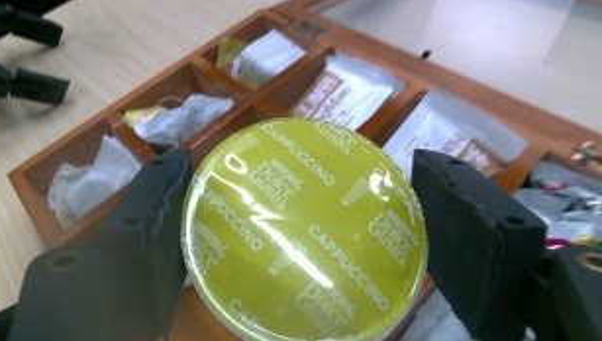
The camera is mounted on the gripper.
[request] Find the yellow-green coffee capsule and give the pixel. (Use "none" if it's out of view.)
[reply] (302, 234)
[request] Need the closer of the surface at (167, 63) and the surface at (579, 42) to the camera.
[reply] surface at (579, 42)
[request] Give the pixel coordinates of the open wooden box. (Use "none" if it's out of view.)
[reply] (34, 185)
